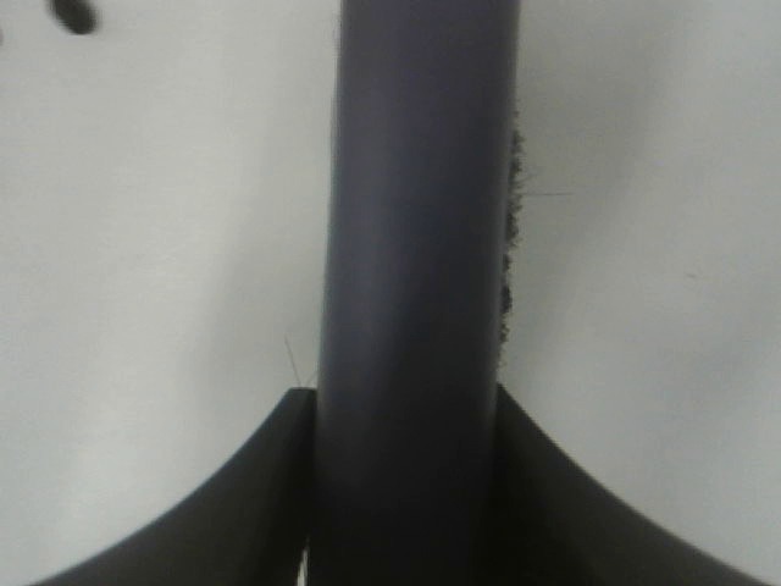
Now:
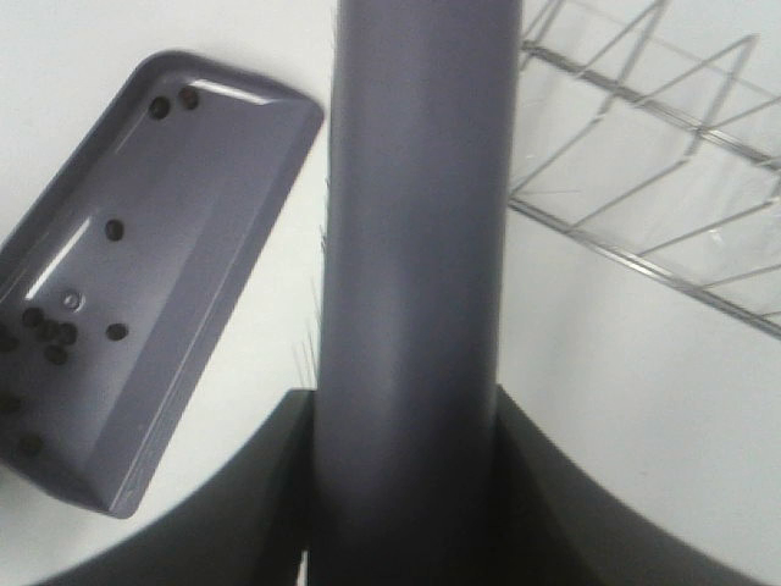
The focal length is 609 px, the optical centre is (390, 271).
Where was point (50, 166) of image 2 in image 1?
out of view
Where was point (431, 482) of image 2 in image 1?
moved
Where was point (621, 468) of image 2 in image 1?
[642, 257]
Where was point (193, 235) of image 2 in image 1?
out of view
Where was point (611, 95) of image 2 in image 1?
out of view
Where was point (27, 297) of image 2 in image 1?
out of view
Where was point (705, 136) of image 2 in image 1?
out of view
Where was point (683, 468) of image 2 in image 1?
[745, 249]
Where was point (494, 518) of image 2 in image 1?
on the gripper
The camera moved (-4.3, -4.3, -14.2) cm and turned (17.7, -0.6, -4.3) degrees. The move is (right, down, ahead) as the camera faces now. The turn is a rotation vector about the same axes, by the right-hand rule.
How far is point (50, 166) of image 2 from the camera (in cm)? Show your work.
In image 1: out of view, so can't triangulate
Estimated depth ~ 32.1 cm
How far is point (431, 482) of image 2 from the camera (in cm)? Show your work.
In image 1: it moved, so can't triangulate
Estimated depth ~ 9.4 cm
